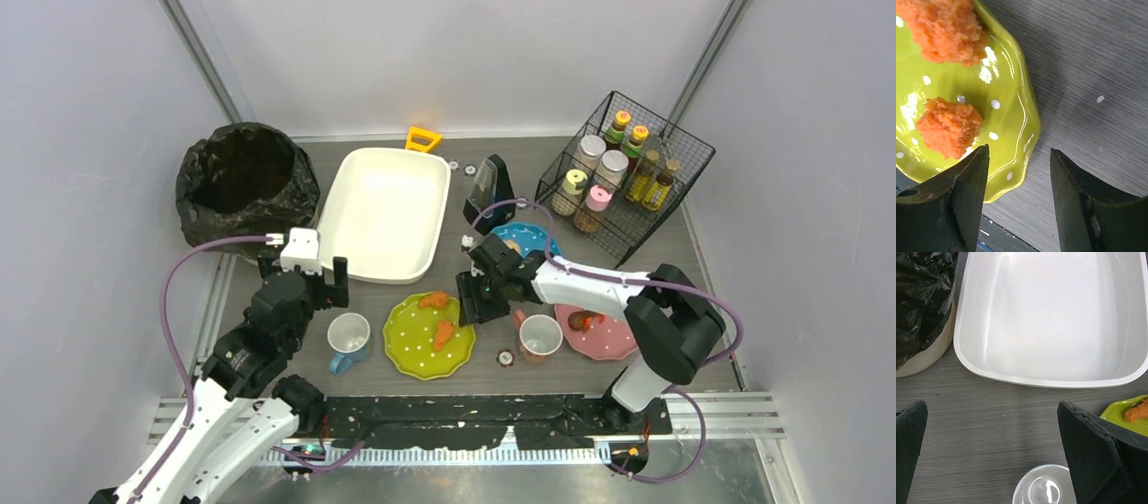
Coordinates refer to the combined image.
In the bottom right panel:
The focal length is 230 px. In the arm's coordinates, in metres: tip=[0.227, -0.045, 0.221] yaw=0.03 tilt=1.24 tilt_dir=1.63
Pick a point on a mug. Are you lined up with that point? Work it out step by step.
Mug: at (1042, 488)
Spot straight below the gripper: (1010, 440)
Gap right in the picture ≈ 0.043 m
Gap up in the picture ≈ -0.066 m
Picture right, in the arm's axes = (cos(yaw), sin(yaw)) = (cos(0.03), sin(0.03)) = (1.000, 0.030)
Picture up, in the arm's axes = (-sin(yaw), cos(yaw)) = (-0.030, 1.000)
Move = gap right · picture right + gap up · picture up = 0.043 · (1.000, 0.030) + (-0.066) · (-0.030, 1.000) = (0.045, -0.065) m
Goal = tip + move = (0.227, -0.045) + (0.045, -0.065) = (0.272, -0.110) m
Distance to move = √(0.045² + (-0.065)²) = 0.079 m
Lined up (within 0.02 m)? 0.079 ≥ 0.02, so no
